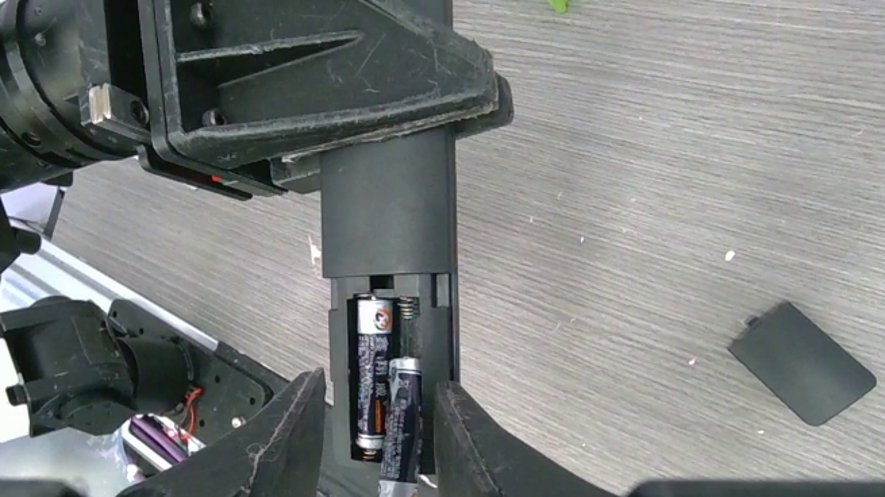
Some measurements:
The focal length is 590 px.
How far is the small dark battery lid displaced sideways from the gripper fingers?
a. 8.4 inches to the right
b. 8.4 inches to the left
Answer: a.
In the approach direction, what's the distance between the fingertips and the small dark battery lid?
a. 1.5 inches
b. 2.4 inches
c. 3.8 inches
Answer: c.
